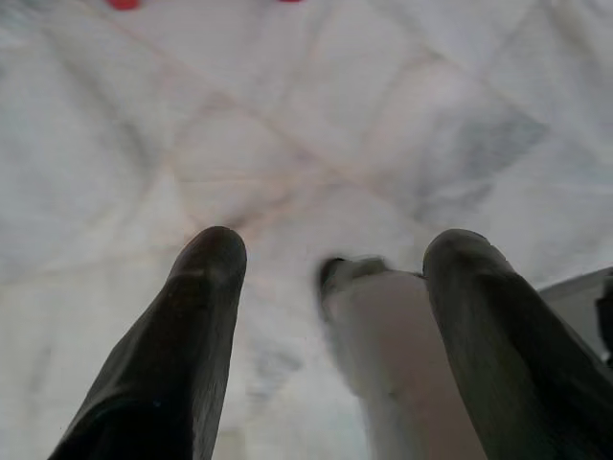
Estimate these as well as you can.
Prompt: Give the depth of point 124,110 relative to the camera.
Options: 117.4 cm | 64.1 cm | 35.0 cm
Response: 64.1 cm

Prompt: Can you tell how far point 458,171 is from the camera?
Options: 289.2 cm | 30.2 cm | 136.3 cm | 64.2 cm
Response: 64.2 cm

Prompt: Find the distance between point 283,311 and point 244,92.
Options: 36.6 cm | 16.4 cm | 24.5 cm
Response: 36.6 cm

